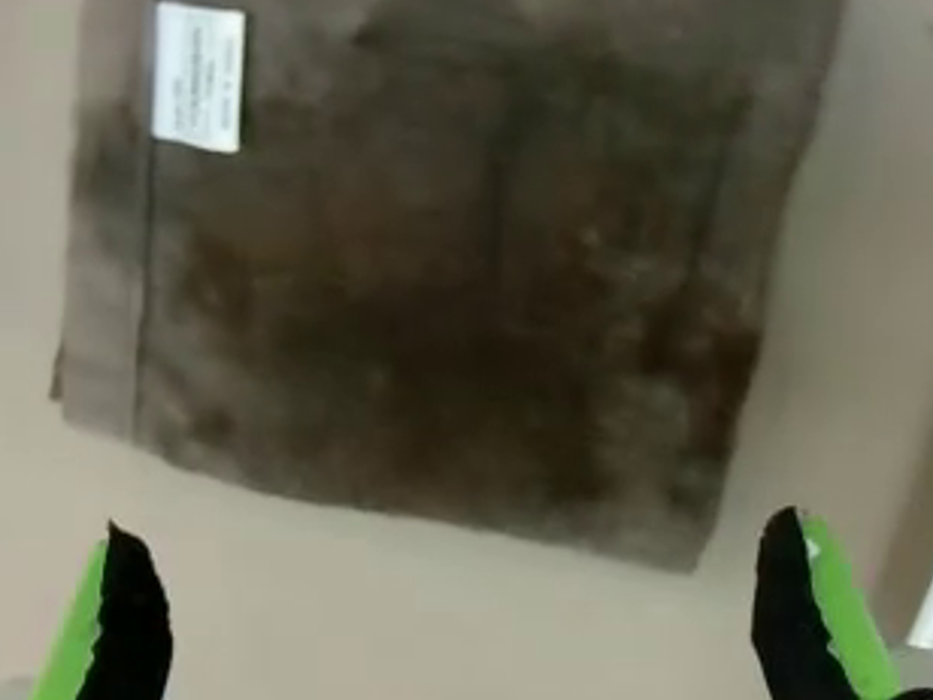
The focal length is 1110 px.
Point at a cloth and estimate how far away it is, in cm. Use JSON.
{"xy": [461, 243], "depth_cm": 23.6}
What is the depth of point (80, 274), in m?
0.263
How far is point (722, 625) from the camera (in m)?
0.250
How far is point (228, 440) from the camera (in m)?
0.263
